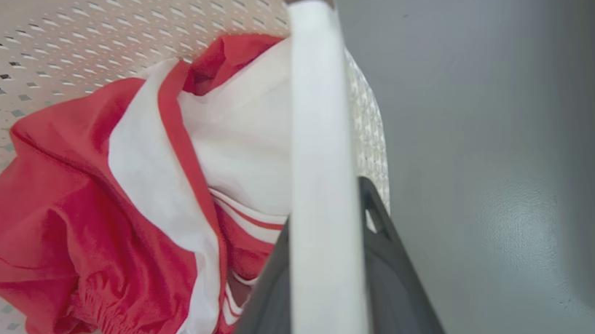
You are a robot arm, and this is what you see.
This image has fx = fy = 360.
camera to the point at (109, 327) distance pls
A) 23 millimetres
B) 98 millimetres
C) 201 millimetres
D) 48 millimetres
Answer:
C) 201 millimetres
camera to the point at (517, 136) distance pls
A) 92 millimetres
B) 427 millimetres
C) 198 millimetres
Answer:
C) 198 millimetres
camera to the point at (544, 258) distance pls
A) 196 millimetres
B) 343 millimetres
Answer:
A) 196 millimetres
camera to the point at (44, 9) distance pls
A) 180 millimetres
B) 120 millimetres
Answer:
A) 180 millimetres
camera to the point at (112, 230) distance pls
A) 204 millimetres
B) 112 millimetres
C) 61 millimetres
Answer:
A) 204 millimetres
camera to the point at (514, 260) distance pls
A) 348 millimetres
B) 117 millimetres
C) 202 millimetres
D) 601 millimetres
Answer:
C) 202 millimetres
